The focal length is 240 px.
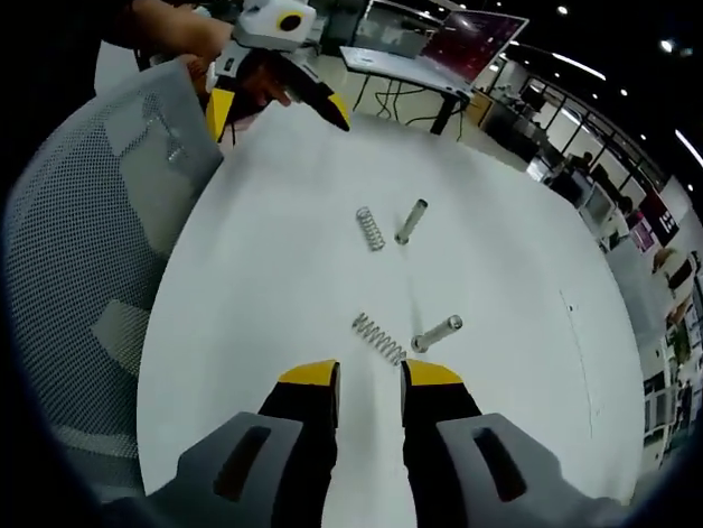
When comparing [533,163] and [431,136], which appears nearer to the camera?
[431,136]

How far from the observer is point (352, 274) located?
0.732ft

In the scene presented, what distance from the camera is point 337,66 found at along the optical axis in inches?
127.22

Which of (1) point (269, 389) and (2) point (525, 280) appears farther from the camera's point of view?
(2) point (525, 280)

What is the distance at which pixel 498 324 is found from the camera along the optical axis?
22.8cm

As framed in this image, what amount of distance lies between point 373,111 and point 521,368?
3.073 metres

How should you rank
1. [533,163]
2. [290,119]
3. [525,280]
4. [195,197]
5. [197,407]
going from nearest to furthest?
[197,407]
[195,197]
[525,280]
[290,119]
[533,163]

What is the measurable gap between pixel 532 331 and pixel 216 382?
13.65 inches

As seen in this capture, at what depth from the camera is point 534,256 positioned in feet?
1.086

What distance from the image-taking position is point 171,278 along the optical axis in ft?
0.562

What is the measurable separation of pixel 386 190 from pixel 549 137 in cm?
617.3

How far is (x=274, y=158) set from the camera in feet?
0.989

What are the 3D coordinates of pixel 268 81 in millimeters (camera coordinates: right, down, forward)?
(-106, -222, 215)

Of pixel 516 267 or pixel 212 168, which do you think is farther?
pixel 516 267

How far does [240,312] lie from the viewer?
17.5cm

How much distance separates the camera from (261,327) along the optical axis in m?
0.173

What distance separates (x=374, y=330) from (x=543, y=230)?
0.486m

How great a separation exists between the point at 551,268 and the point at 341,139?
0.458m

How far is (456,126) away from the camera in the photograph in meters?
3.315

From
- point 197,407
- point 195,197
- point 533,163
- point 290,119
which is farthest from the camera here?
point 533,163

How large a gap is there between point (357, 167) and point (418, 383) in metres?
0.313

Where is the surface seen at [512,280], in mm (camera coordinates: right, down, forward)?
(224, 25, 277)

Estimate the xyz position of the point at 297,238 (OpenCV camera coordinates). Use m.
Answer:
(-0.054, -0.026, 0.232)
